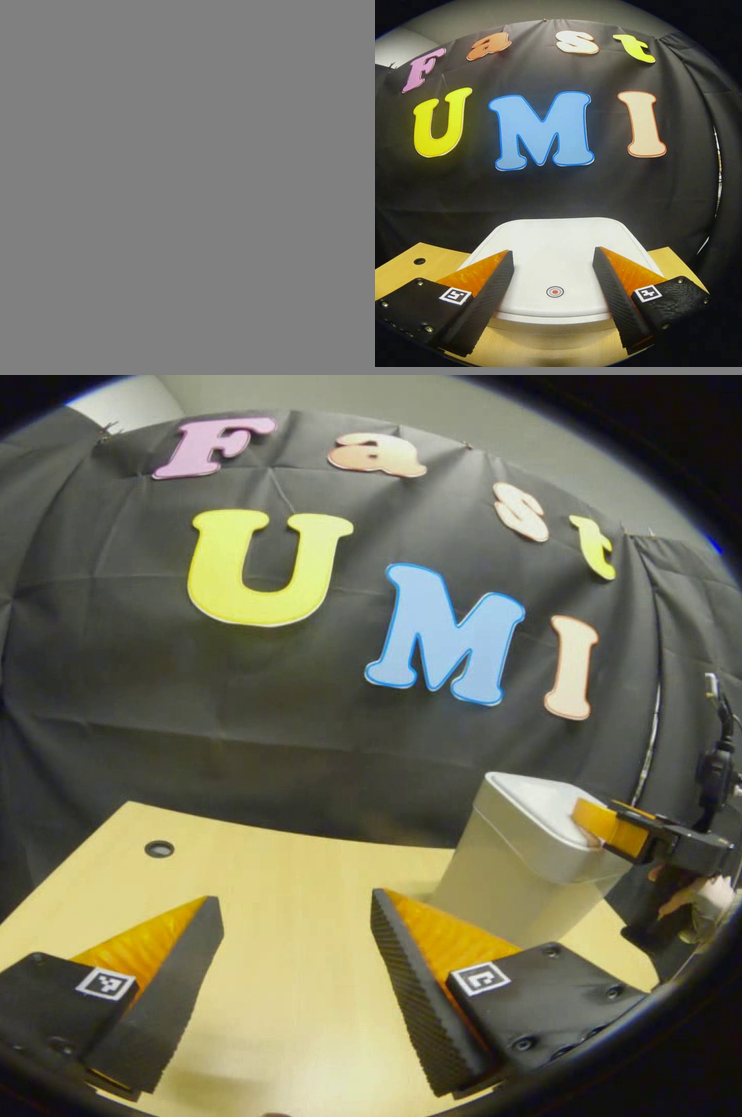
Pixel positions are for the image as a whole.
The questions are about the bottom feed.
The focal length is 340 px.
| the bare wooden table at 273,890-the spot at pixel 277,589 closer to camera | The bare wooden table at 273,890. |
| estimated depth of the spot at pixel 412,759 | 80.6cm. |
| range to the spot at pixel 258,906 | 43.7cm. |
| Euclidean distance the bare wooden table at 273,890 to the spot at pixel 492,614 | 86.7cm. |
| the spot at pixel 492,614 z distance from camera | 76.1cm. |
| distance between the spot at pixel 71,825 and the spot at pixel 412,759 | 94.0cm. |
